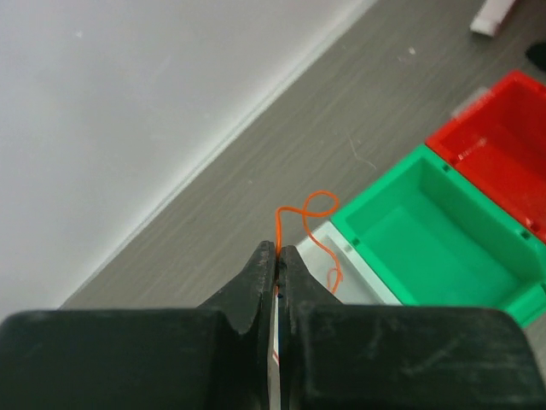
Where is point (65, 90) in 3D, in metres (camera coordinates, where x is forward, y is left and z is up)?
(0.367, 0.205, 0.113)

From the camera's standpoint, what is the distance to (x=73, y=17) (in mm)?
335

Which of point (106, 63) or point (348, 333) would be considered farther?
point (106, 63)

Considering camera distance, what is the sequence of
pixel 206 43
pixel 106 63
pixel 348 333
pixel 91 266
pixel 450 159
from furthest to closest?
pixel 91 266 > pixel 206 43 > pixel 106 63 > pixel 450 159 > pixel 348 333

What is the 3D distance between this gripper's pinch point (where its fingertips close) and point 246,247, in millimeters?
323

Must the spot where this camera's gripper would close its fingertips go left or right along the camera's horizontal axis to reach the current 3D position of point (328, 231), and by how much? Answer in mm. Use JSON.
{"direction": "right", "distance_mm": 53}

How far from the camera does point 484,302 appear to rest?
35.8cm

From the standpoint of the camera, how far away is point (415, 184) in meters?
0.402

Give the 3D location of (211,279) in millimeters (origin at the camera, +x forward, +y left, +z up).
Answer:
(467, 78, -94)

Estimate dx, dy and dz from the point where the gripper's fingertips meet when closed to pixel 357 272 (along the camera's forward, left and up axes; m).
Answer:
(0.193, -0.078, -0.045)

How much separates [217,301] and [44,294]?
1.727 ft

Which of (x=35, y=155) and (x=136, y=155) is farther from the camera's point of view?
(x=136, y=155)

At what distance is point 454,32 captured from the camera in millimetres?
491

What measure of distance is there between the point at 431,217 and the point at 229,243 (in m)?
0.247

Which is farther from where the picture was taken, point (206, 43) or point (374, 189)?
point (206, 43)

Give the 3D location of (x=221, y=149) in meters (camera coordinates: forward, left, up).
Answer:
(0.540, 0.075, 0.081)

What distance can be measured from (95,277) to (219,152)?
9.88 inches

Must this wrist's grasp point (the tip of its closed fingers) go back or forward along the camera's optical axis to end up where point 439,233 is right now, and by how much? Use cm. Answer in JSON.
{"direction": "forward", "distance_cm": 25.0}

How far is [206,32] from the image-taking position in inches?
16.89

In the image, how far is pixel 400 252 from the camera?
40.5 cm

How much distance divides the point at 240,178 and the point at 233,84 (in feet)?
0.422

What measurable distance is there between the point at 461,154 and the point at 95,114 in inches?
16.19

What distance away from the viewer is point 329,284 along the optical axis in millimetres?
408

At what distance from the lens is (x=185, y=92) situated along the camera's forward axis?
0.461 metres

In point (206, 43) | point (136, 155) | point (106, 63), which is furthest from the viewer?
point (136, 155)

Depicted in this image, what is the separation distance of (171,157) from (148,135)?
5.4 cm

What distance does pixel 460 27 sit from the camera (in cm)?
49.0
